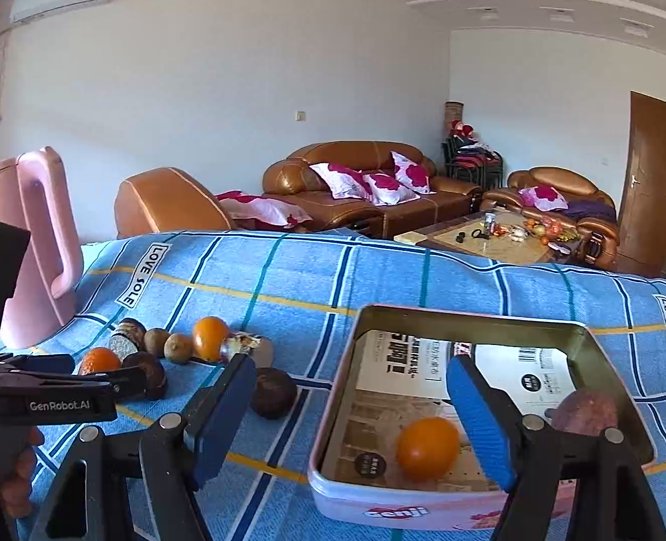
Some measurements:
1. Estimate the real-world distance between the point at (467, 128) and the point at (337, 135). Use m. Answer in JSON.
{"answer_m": 1.90}
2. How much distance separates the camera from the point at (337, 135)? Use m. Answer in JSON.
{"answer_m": 2.81}
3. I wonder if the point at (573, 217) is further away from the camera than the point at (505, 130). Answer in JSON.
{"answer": false}
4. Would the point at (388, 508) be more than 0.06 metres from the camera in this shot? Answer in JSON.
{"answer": true}
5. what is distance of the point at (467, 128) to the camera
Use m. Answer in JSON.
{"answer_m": 3.46}
